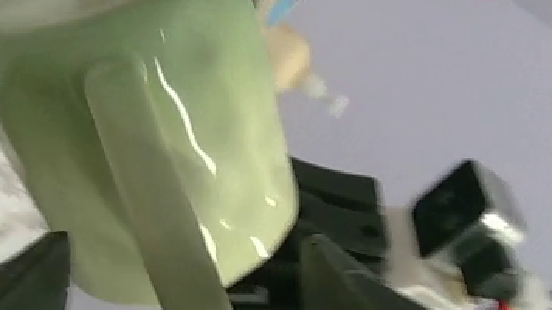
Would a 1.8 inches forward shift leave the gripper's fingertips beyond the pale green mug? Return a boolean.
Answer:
True
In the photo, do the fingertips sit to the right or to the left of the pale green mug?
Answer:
Right
